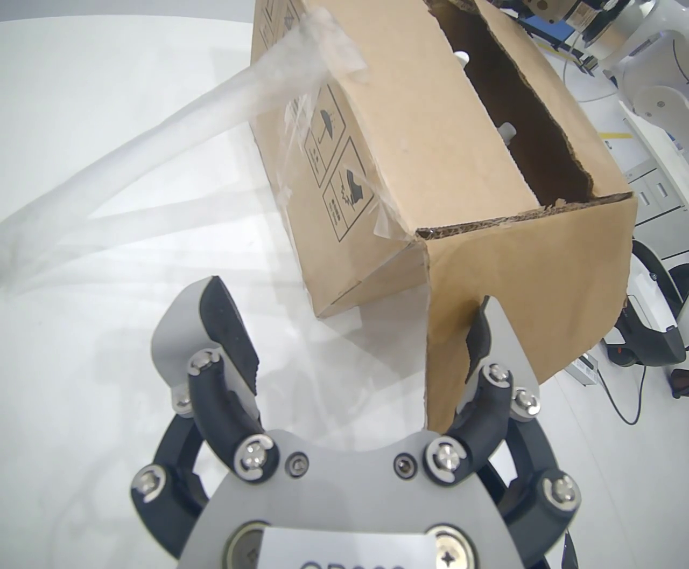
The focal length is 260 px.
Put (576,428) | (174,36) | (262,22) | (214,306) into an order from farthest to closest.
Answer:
(576,428)
(174,36)
(262,22)
(214,306)

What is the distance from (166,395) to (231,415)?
16.3cm

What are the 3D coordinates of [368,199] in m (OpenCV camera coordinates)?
(0.009, -0.039, 0.118)

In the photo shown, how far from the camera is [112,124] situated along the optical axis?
230 mm

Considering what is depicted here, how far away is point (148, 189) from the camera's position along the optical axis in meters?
0.224

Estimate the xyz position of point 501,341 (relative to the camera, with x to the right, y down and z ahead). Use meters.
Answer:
(0.056, 0.021, 0.093)

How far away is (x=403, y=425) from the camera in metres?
0.239

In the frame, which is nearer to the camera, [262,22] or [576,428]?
[262,22]

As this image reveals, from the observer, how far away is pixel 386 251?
0.396ft

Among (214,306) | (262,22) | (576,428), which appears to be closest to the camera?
(214,306)

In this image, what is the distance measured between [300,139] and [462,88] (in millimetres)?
105

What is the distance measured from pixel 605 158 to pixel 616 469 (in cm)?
173.0

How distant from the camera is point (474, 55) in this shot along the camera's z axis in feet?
0.856

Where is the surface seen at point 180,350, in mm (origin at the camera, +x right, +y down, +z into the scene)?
(-56, 22, 84)

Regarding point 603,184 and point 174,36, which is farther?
point 174,36

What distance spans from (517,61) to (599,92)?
491.6 centimetres

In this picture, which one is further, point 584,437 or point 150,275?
point 584,437

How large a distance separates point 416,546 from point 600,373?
188.9 centimetres

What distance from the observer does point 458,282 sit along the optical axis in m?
0.112

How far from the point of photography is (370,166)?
111 mm

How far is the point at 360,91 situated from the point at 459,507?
5.97 inches

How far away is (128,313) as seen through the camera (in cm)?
19.2

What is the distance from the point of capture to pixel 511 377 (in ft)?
0.262
